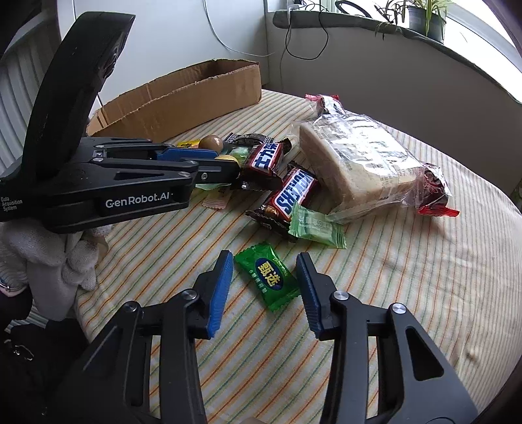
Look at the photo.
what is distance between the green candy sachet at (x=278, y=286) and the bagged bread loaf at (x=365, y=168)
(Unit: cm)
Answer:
9.9cm.
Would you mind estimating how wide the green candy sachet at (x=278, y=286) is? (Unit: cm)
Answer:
2.1cm.
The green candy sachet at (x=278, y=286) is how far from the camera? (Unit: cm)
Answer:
11.5cm.
